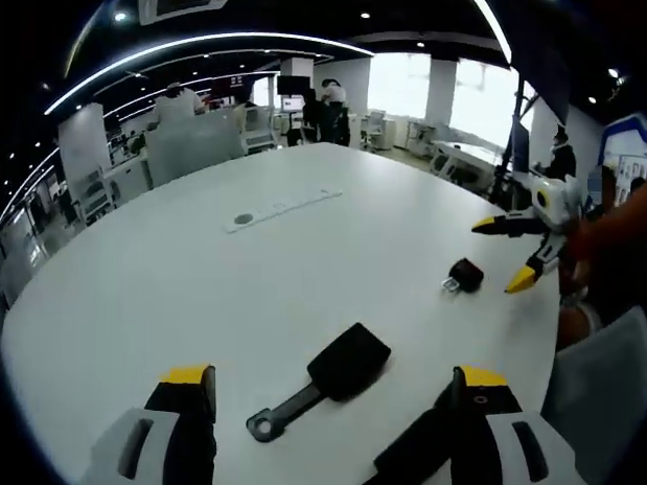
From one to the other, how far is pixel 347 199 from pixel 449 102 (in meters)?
4.51

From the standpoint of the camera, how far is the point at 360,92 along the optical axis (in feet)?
14.80

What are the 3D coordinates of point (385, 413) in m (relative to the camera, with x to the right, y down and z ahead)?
(0.060, 0.168, 0.164)

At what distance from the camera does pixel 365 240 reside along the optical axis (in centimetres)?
39.5

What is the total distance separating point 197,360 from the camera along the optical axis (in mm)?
200

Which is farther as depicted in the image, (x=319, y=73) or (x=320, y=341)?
(x=319, y=73)

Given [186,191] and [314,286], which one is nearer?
[314,286]

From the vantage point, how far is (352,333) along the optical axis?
0.696ft

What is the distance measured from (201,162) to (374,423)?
1.06m

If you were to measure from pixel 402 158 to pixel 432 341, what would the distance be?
12.956 ft

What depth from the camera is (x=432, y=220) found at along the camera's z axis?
0.48 metres

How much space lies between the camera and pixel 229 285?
297 millimetres

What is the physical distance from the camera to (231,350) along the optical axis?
0.22 m

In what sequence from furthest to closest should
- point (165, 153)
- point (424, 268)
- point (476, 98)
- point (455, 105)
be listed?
1. point (455, 105)
2. point (476, 98)
3. point (165, 153)
4. point (424, 268)

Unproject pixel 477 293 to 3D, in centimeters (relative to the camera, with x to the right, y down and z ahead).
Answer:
(25.4, 7.9, 29.5)

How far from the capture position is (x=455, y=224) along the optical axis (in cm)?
47.4

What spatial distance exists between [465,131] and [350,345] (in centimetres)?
463.4

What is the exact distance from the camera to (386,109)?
14.191ft

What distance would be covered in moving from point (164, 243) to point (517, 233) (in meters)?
0.66

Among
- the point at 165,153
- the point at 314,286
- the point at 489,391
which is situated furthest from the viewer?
the point at 165,153

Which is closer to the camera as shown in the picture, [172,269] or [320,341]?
[320,341]

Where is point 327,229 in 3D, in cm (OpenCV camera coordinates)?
(0.8, -2.5, 42.2)

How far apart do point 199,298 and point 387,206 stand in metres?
0.44
